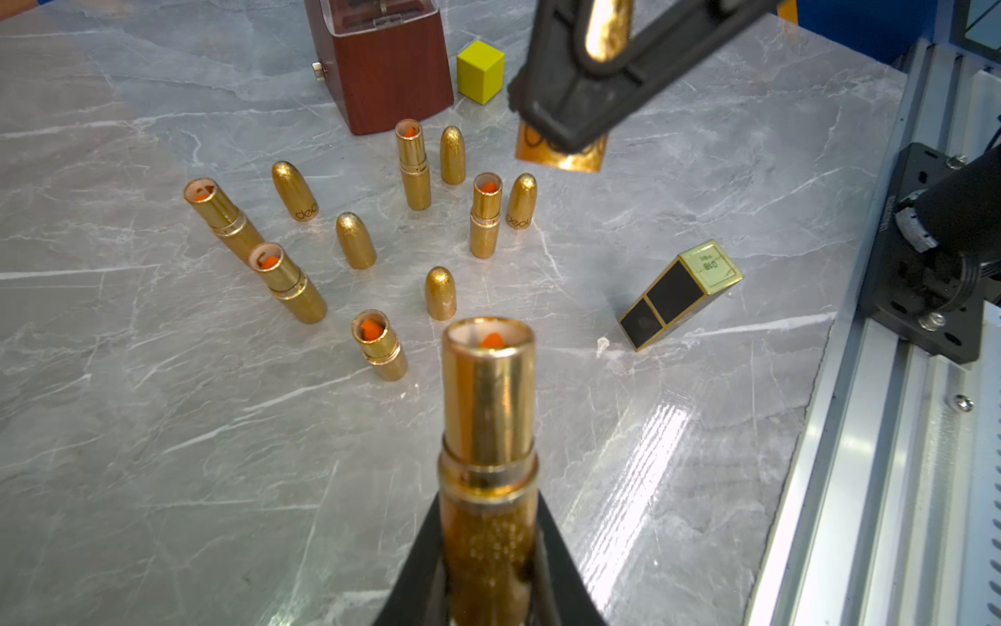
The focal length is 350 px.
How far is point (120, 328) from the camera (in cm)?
21.0
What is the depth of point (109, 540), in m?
0.17
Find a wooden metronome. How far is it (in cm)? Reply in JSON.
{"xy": [380, 68], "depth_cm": 25.4}
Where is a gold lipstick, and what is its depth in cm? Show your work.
Location: (488, 461)
Edges: (438, 471), (537, 471)
Size in pixels = 537 - 438 = 99 px
True size: about 1.7 cm
Distance from the camera = focal length * true size / size in pixels = 350 * 1.7 / 99 = 6.0 cm
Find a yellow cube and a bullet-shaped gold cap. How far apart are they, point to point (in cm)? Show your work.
Yellow cube: pixel (481, 59), depth: about 29.0 cm
Bullet-shaped gold cap: pixel (352, 233), depth: about 21.1 cm
Difference across the image: about 16.8 cm
Depth difference = 29.0 - 21.1 = 7.9 cm
Total distance = sqrt(difference across the image^2 + depth difference^2) = sqrt(16.8^2 + 7.9^2) = 18.6 cm
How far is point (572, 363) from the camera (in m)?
0.22
